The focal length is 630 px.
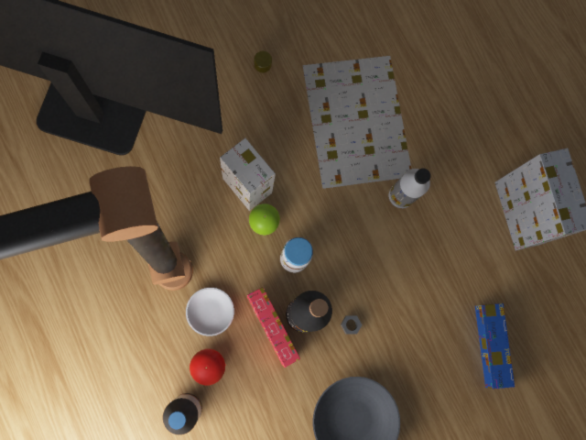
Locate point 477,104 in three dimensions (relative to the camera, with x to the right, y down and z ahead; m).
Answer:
(0.434, -0.270, 1.474)

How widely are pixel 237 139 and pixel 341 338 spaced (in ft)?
1.630

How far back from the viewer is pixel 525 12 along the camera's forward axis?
1528mm

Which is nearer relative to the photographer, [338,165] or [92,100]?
[92,100]

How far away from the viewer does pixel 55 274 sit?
1330 mm

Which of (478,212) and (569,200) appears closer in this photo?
(569,200)

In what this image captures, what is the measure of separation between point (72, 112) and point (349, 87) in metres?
0.627

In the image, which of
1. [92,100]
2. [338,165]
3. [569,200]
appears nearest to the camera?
[569,200]

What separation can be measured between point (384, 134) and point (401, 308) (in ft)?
1.306

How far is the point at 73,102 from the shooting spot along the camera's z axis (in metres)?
1.288

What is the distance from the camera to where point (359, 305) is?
4.481ft

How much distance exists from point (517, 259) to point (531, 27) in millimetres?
574

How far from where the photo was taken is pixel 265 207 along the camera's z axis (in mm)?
1333

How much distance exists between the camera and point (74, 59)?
1120 mm

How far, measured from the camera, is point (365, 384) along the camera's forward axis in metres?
1.309

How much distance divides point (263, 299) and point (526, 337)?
59.5 cm

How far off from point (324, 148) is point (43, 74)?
611 mm

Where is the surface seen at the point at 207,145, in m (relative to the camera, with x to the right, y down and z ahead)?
(-0.192, -0.168, 1.407)

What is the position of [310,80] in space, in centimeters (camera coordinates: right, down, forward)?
(4.1, -32.4, 145.4)

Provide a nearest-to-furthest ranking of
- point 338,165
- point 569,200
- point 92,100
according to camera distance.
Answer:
point 569,200 < point 92,100 < point 338,165

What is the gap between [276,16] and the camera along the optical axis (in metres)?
1.478

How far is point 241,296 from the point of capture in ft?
4.431

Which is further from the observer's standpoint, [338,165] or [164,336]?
[338,165]
